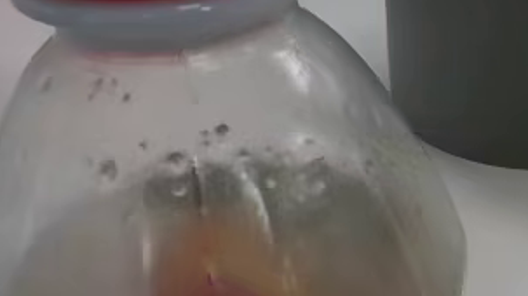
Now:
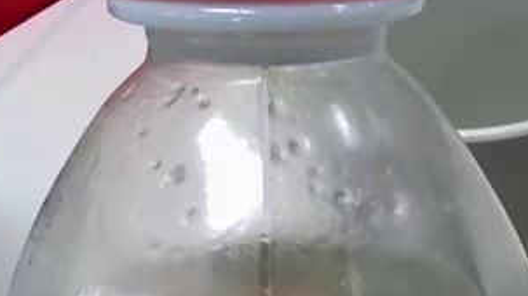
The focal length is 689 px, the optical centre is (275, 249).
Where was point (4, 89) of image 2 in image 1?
out of view
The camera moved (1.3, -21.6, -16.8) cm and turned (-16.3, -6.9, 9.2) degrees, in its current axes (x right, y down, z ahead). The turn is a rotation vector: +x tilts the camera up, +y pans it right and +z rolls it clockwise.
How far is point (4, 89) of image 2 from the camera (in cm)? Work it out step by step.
Same point in image 1: out of view, so can't triangulate
Depth ≈ 77.9 cm
